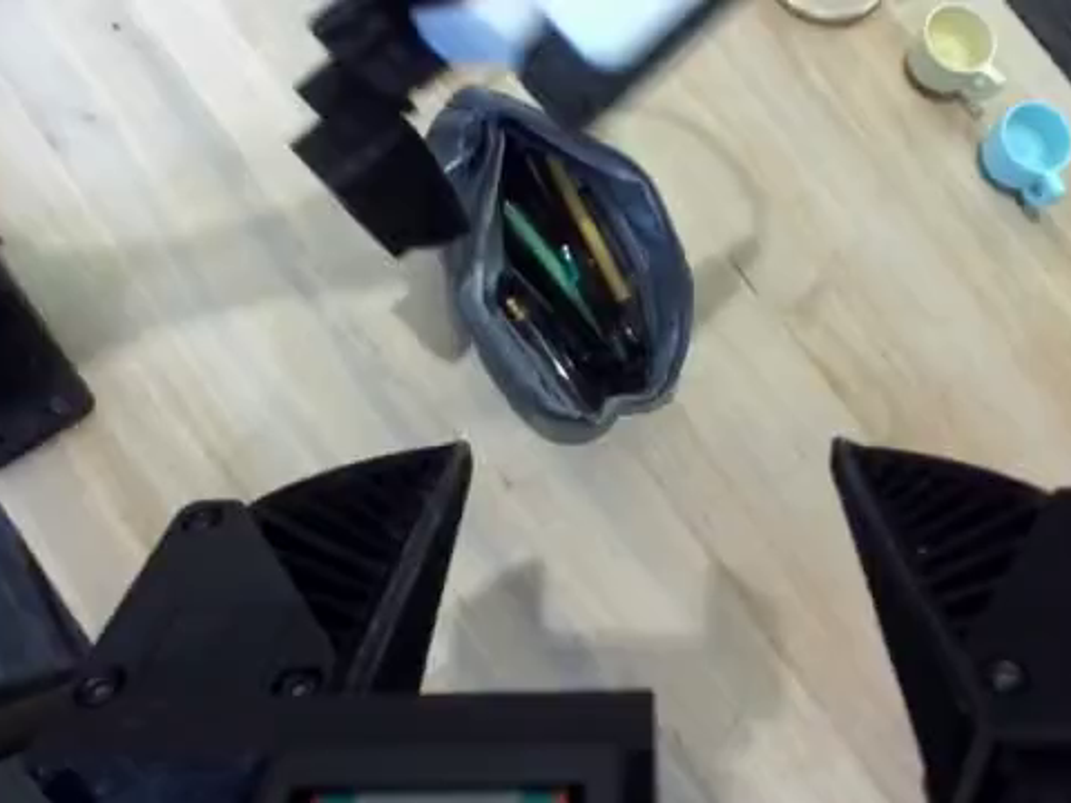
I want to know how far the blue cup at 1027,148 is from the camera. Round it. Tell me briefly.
Close to 59 cm.
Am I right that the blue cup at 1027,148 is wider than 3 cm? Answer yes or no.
yes
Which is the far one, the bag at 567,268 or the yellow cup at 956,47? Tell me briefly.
The yellow cup is the more distant one.
